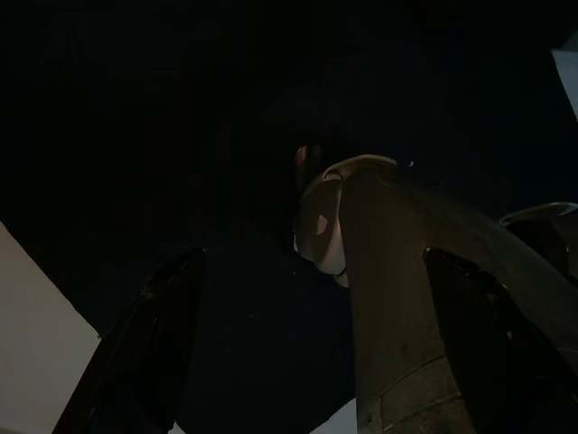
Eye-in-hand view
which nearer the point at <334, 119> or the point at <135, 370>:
point at <135, 370>
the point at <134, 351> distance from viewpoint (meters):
0.070
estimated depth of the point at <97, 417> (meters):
0.062
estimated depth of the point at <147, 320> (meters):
0.076
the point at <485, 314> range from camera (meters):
0.081
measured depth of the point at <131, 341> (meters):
0.071
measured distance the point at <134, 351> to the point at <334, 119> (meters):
0.601
